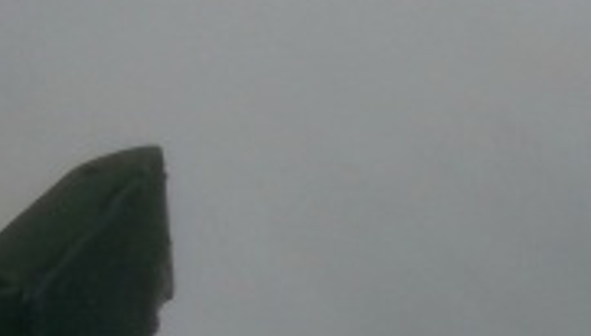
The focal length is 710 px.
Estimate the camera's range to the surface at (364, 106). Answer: 25.0 cm
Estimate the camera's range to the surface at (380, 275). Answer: 21.0 cm
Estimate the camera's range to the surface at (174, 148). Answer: 24.4 cm
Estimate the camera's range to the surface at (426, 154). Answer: 23.5 cm
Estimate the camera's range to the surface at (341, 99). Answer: 25.2 cm
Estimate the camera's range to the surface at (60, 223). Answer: 8.1 cm
